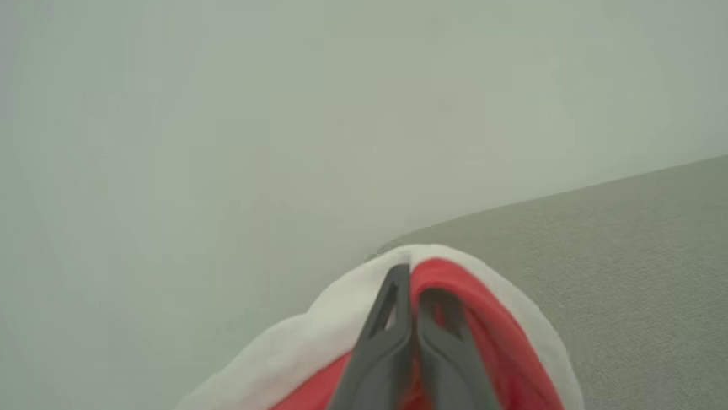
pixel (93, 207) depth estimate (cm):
59.8
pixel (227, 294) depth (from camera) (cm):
65.2
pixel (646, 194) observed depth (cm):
45.7
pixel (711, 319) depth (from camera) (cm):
25.6
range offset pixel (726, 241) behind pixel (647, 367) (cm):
9.2
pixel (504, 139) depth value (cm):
59.7
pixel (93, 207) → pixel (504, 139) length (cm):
56.5
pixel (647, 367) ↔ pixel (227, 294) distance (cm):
57.3
